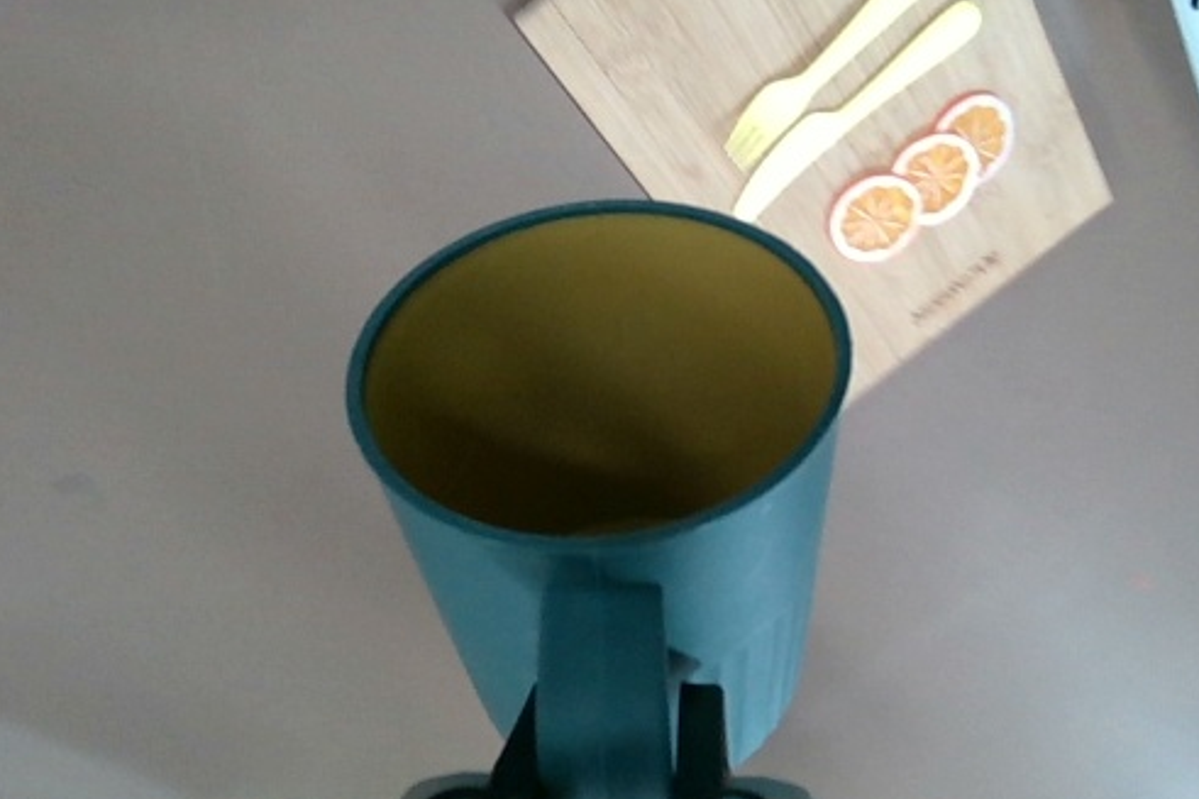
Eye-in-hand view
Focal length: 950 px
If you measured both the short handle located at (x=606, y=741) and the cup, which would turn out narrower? The short handle
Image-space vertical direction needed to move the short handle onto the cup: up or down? Up
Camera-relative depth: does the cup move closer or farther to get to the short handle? Closer
